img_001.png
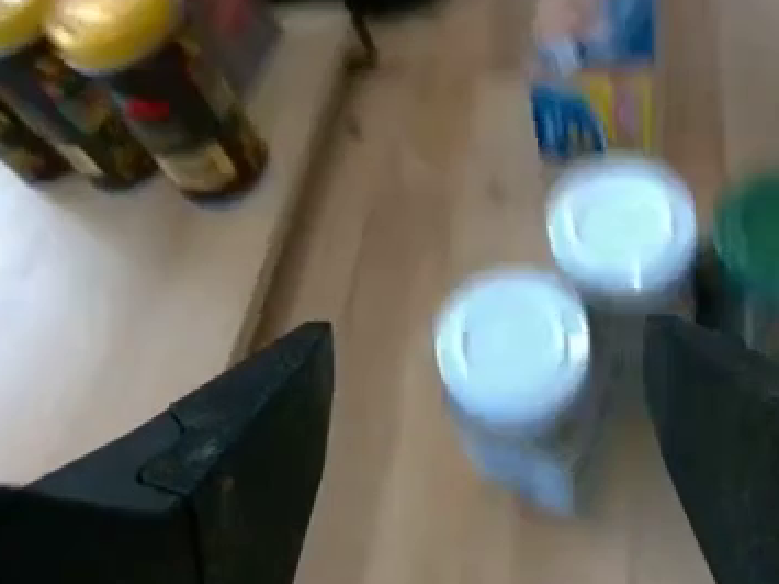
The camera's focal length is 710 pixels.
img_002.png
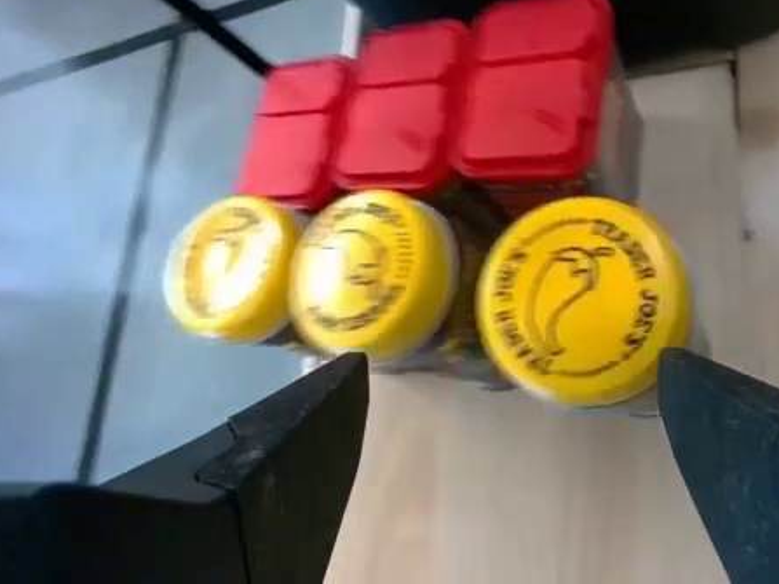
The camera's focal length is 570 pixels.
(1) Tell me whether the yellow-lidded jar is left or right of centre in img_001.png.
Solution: left
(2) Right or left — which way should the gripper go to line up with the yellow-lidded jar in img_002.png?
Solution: right
